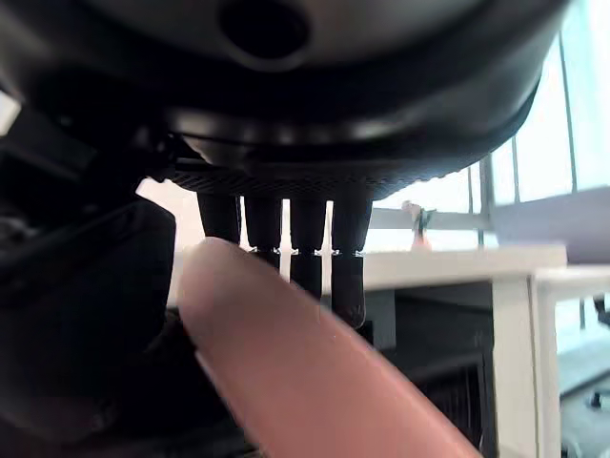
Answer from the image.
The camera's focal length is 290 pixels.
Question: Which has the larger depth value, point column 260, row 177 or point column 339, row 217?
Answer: point column 339, row 217

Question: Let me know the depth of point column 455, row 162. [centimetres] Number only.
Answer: 6.9

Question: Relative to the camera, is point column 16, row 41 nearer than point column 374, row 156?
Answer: Yes.

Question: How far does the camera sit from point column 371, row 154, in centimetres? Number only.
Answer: 6.4

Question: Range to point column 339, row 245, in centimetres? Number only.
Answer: 12.7

